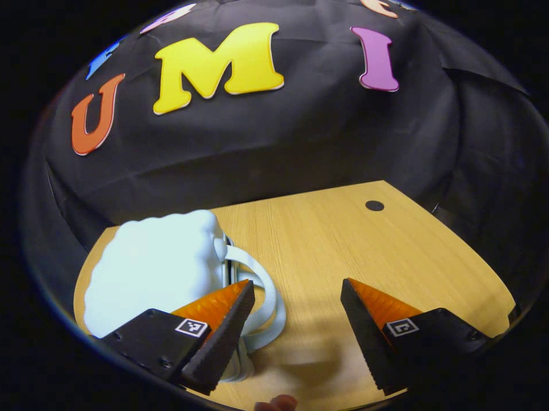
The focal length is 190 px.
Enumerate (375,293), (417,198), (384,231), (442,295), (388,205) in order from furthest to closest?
1. (417,198)
2. (388,205)
3. (384,231)
4. (442,295)
5. (375,293)

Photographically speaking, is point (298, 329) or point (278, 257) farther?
point (278, 257)

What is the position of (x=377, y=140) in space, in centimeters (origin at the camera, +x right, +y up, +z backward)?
(31.2, 23.5, -46.6)

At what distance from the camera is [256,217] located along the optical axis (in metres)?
0.483

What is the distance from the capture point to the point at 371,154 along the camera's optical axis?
0.493 meters

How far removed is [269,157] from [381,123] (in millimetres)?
365

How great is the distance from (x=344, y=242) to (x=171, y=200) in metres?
0.494

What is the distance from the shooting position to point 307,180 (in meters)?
0.524

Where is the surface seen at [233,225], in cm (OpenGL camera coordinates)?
(-10.8, -6.0, -46.6)

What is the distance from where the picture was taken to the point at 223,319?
3.31 inches

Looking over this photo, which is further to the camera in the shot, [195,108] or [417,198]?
[417,198]

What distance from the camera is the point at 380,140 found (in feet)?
1.531

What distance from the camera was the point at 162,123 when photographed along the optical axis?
1.205ft

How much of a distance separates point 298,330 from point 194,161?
18.98 inches

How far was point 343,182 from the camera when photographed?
541mm

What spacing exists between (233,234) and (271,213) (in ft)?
0.404

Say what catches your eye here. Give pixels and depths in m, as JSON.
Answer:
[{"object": "wooden table", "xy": [372, 257], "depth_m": 0.301}]

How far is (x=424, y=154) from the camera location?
1.628 ft
